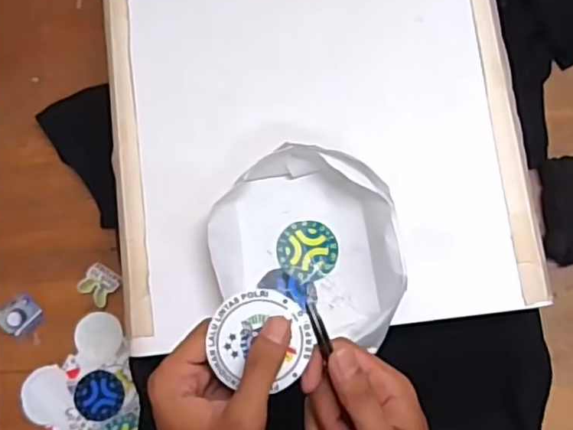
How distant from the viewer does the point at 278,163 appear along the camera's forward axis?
22.61 inches

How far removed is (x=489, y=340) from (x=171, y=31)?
0.482 m

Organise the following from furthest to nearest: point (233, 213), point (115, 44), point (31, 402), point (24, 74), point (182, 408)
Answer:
1. point (24, 74)
2. point (31, 402)
3. point (115, 44)
4. point (233, 213)
5. point (182, 408)

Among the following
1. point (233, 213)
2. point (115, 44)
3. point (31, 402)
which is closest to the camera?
point (233, 213)

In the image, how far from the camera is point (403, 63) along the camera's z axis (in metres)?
0.617

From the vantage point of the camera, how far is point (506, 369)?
674 millimetres

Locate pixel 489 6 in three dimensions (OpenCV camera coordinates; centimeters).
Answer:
(21.0, -21.4, 63.5)

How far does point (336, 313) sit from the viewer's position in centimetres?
55.7

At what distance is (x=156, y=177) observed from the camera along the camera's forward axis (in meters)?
0.601

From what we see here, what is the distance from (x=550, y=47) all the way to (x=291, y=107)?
37.8cm

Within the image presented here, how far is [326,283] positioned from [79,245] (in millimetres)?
345

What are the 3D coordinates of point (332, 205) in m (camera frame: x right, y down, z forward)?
(0.044, -0.008, 0.577)

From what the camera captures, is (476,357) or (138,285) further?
(476,357)

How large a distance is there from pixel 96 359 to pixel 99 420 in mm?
69

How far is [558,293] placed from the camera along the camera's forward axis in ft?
2.357

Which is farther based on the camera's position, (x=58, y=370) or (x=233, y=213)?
(x=58, y=370)

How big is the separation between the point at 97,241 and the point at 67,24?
31.5 cm

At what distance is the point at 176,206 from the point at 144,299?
94 millimetres

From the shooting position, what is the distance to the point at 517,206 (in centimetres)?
58.0

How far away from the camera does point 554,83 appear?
31.00 inches

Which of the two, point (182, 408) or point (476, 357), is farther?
point (476, 357)

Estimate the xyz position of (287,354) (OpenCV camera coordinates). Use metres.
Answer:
(0.001, 0.087, 0.377)

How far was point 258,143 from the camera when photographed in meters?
0.598
